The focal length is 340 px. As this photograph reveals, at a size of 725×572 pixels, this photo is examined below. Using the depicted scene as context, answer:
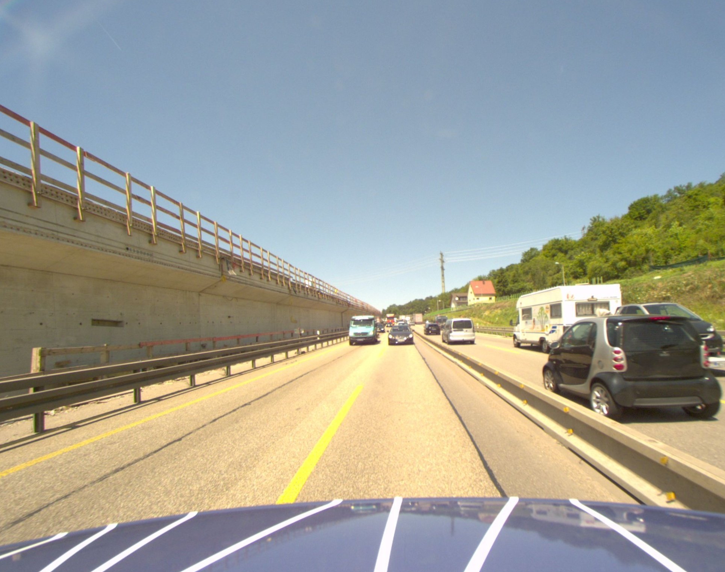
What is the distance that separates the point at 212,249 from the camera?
1676cm

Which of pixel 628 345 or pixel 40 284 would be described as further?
pixel 40 284

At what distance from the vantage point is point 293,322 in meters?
27.5

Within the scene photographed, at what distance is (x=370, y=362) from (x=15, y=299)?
423 inches

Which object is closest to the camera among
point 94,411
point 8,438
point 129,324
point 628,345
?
point 628,345

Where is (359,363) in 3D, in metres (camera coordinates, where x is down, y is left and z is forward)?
(3.33, 0.09, 14.23)

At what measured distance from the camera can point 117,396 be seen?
22.6ft

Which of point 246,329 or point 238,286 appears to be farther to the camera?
point 246,329

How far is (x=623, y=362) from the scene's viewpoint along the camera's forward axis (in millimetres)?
4105

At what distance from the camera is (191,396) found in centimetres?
891

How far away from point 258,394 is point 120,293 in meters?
7.50

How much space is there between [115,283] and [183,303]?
12.1ft

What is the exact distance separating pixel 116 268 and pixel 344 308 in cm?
4162

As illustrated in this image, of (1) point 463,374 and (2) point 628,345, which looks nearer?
(2) point 628,345

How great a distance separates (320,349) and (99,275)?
13800mm

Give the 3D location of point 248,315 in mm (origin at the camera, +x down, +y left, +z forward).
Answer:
(2003, 7071, 22556)

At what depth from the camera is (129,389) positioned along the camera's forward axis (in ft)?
24.0

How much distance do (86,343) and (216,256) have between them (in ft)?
21.7

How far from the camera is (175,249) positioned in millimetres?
14360

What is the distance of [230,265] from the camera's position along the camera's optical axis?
1814 cm

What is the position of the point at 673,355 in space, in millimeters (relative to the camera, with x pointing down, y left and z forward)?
(787, -3599, 3519)

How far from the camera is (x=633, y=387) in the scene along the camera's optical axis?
4906 millimetres

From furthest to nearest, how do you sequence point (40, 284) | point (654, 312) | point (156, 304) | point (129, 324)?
point (156, 304)
point (129, 324)
point (40, 284)
point (654, 312)
